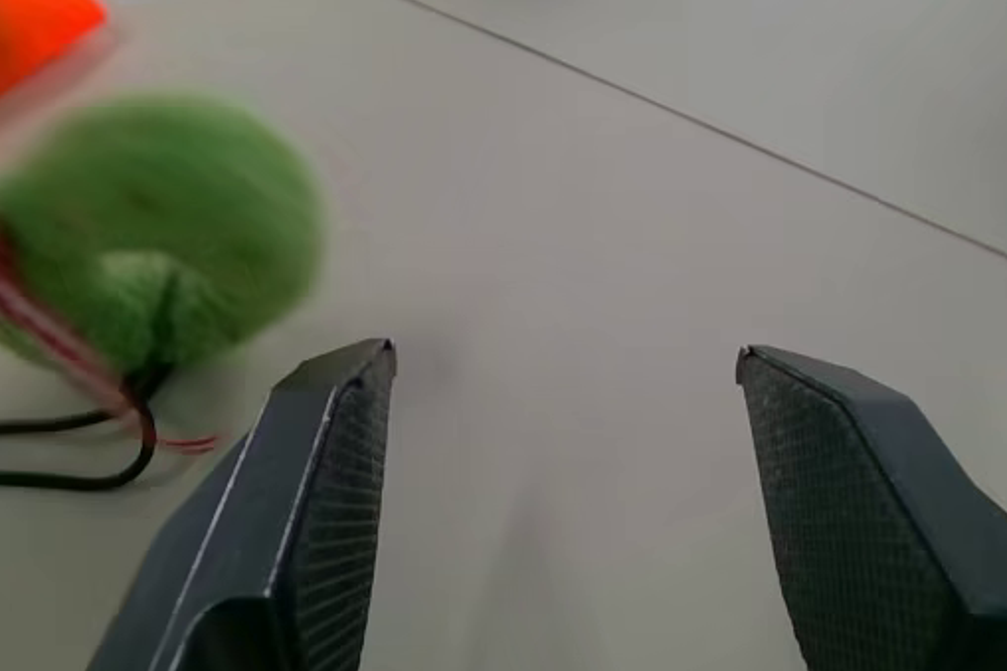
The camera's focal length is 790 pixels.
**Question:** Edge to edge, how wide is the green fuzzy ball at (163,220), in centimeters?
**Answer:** 5.3

